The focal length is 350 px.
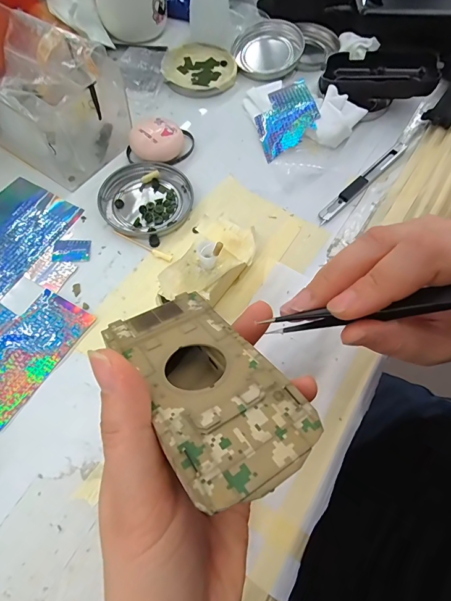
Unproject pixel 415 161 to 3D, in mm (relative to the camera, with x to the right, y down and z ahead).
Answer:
(181, -132, 334)

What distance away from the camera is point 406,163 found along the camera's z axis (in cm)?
33.4

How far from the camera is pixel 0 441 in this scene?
0.731 feet

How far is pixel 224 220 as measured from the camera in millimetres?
267

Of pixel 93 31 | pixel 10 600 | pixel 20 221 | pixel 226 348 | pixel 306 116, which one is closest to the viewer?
pixel 226 348

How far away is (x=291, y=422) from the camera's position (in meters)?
0.121

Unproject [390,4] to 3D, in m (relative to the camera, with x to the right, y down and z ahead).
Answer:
(0.180, -0.323, 0.382)

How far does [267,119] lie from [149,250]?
0.185 m

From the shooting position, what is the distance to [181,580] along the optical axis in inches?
4.69

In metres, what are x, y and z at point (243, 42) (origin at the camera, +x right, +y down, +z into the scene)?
(0.020, -0.295, 0.401)

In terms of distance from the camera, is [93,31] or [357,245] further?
[93,31]

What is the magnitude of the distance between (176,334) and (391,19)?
1.443ft

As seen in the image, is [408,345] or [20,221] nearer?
[408,345]

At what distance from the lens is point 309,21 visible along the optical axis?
1.371 feet

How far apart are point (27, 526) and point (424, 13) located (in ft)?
1.876

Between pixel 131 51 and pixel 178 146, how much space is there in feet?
0.521

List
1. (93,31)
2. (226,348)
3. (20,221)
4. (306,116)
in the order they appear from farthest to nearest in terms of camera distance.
(93,31)
(306,116)
(20,221)
(226,348)

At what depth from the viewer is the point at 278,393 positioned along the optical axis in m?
0.128

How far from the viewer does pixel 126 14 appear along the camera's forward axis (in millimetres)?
394

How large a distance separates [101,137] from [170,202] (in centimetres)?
8.8

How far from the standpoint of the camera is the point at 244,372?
0.449 ft

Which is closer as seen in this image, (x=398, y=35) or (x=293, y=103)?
(x=293, y=103)

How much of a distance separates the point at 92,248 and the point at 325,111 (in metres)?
0.249
